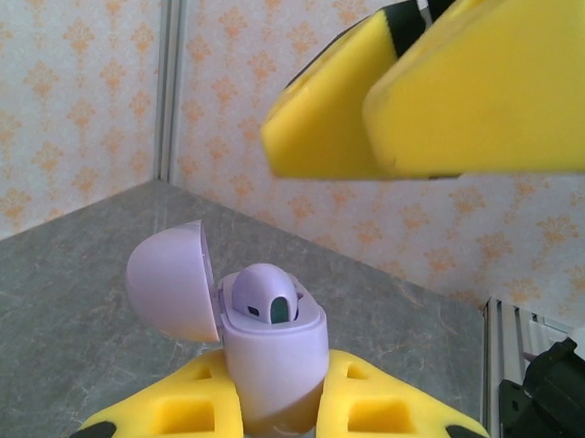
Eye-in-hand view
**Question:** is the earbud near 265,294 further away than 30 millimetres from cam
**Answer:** Yes

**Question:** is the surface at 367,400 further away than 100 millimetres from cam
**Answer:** No

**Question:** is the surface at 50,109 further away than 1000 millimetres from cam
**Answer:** No

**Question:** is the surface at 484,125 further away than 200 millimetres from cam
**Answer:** No

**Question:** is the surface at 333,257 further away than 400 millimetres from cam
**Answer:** Yes

